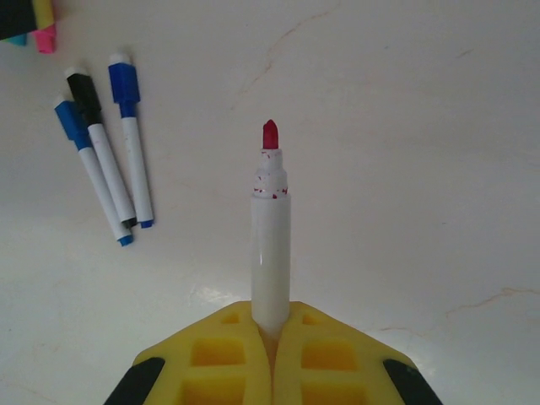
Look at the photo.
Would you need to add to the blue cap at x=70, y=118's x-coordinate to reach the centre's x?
yes
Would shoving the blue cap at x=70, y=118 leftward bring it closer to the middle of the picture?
no
